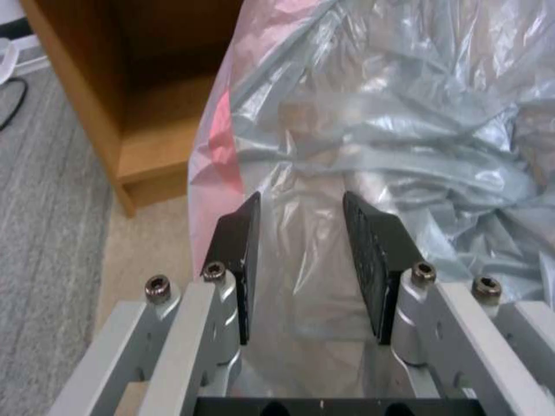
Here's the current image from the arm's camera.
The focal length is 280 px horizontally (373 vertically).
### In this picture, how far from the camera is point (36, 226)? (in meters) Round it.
The camera is separated from point (36, 226) by 0.48 meters.

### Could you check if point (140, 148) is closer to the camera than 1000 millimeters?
yep

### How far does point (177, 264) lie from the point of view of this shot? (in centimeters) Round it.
Looking through the camera, point (177, 264) is about 44 centimeters away.

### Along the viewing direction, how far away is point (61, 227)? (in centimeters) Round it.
The z-distance from the camera to point (61, 227) is 48 centimeters.

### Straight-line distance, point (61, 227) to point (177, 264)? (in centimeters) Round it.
Measured in 3D, the distance from point (61, 227) to point (177, 264) is 22 centimeters.

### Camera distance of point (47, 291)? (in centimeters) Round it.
Relative to the camera, point (47, 291) sits at a depth of 42 centimeters.

